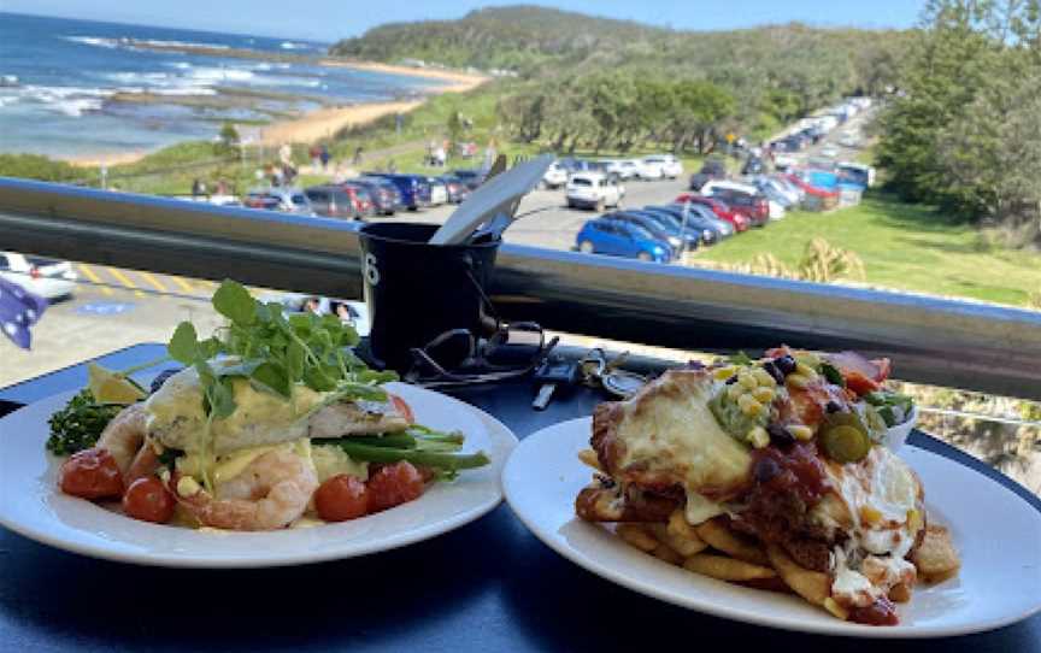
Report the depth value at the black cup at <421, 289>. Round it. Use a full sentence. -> The distance from the camera to the black cup at <421, 289> is 123 centimeters.
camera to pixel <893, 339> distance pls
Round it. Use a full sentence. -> The distance from the camera to pixel <893, 339> is 141 centimeters.
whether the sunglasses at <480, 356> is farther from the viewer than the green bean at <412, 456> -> Yes
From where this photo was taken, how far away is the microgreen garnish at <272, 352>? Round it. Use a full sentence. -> The photo places the microgreen garnish at <272, 352> at a depth of 95 centimeters.
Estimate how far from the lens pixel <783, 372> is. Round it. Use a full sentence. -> Along the camera's viewing axis, pixel <783, 372> is 91 centimeters out.
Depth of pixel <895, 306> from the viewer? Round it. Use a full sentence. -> Along the camera's viewing axis, pixel <895, 306> is 140 centimeters out.
